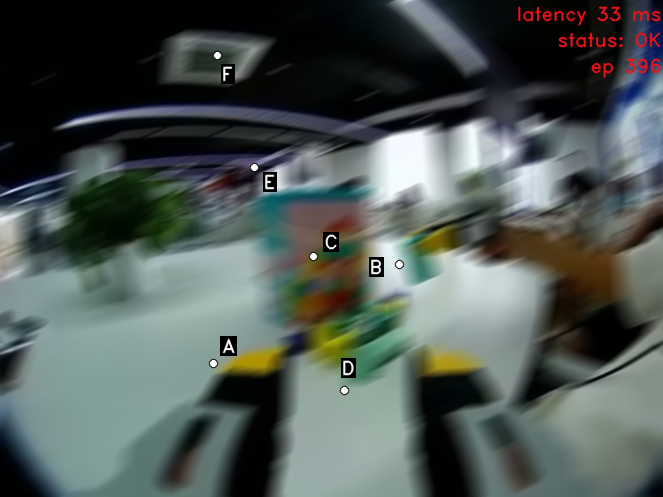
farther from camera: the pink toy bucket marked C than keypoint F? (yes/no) No
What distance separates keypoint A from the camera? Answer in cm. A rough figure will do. 26 cm
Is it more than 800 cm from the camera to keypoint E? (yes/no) No
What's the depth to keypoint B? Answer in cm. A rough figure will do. 71 cm
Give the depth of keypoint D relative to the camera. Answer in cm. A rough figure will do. 23 cm
